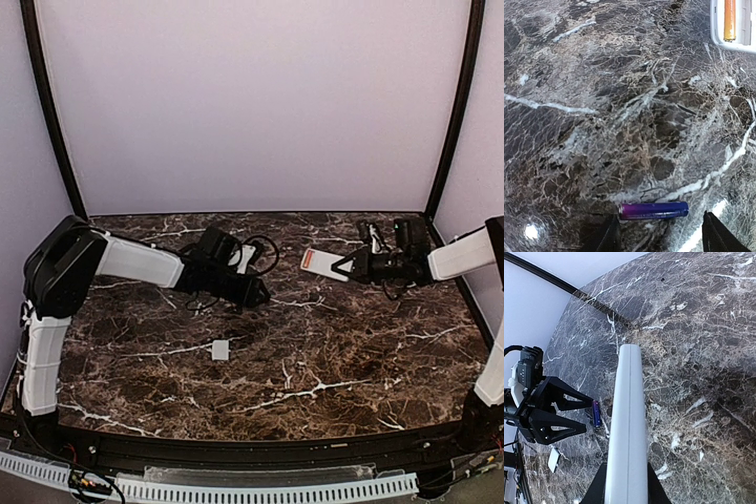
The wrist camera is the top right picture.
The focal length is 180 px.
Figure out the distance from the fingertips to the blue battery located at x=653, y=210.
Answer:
approximately 0.9 centimeters
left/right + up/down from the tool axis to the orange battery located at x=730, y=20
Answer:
4.6 centimeters right, 11.2 centimeters up
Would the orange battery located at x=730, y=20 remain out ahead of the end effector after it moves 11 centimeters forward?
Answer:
no
